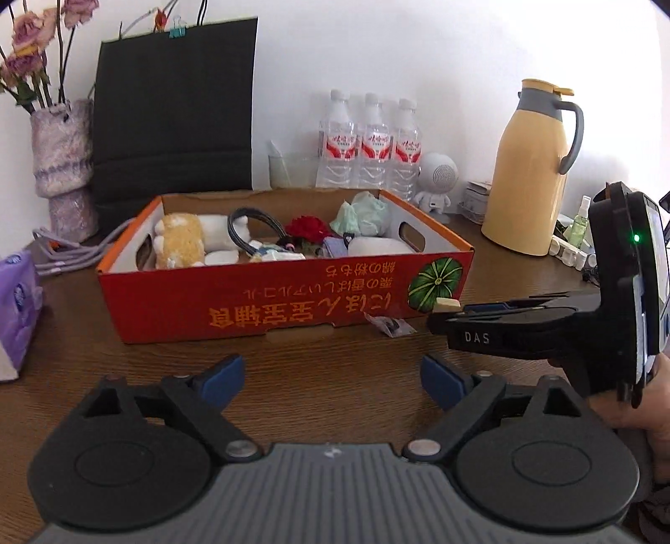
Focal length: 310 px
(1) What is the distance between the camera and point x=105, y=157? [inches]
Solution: 13.6 inches.
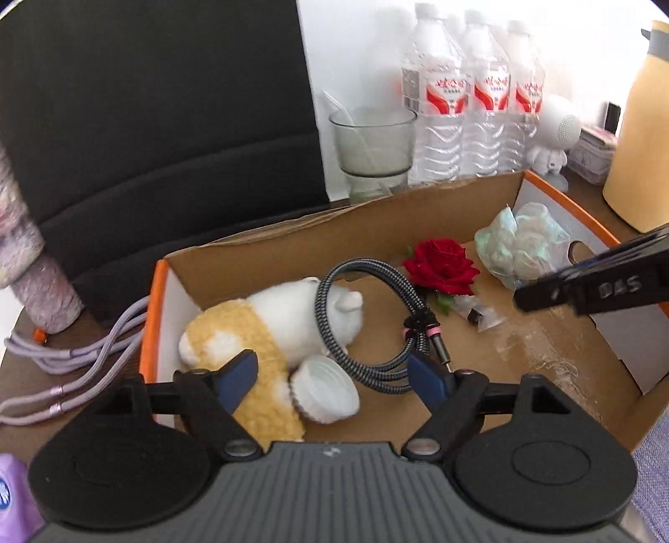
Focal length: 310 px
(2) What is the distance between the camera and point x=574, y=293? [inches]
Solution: 4.5 inches.
